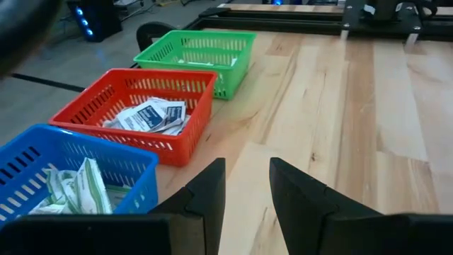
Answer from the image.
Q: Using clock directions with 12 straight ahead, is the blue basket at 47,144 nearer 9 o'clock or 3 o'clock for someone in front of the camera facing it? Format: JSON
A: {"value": "3 o'clock"}
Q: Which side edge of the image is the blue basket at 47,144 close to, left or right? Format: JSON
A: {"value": "left"}
